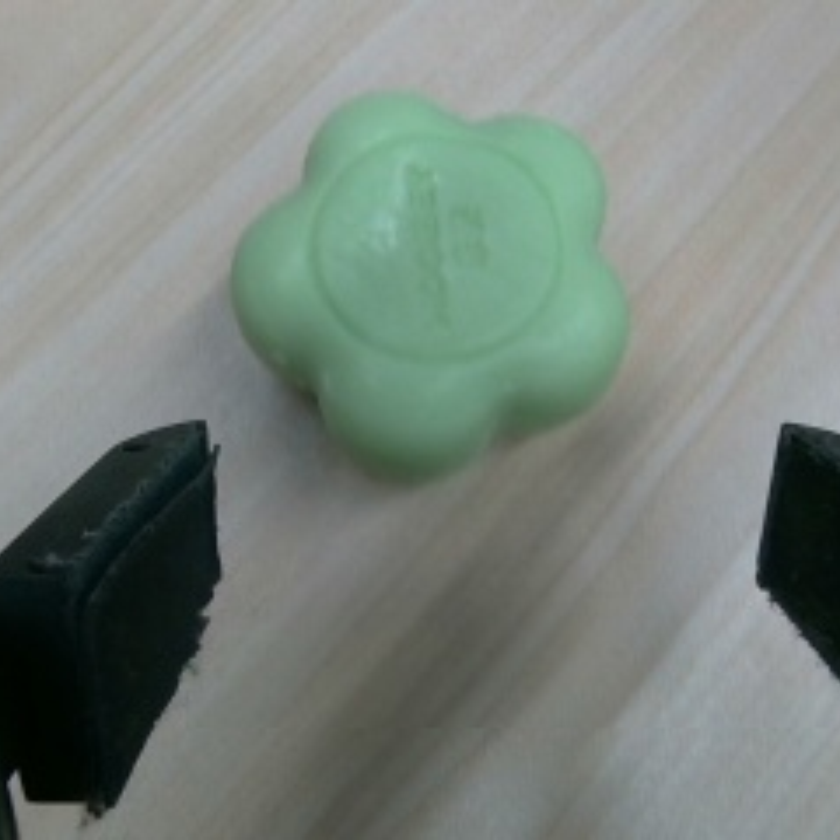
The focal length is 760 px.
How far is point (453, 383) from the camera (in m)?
0.112
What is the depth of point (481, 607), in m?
0.138
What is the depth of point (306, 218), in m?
0.117
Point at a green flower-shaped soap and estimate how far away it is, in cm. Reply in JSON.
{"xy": [432, 295], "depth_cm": 11.3}
